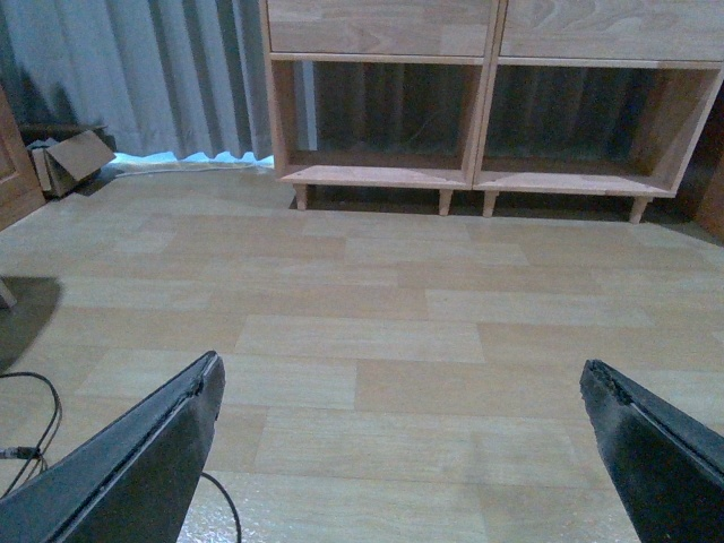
Tell me how far into the scene the point at [33, 399] sits, measured from the camera. Answer in a sentence.
From the lens, the point at [33, 399] is about 30.9 in away.
What's the extra depth of the point at [654, 118] beyond the point at [637, 422]? Answer in a sentence.
Subtracting the depth of the point at [637, 422] from that of the point at [654, 118] gives 54.9 in.
i need the depth for the point at [174, 109]
Answer in a sentence.
Along the camera's viewing axis, the point at [174, 109] is 67.1 in out.
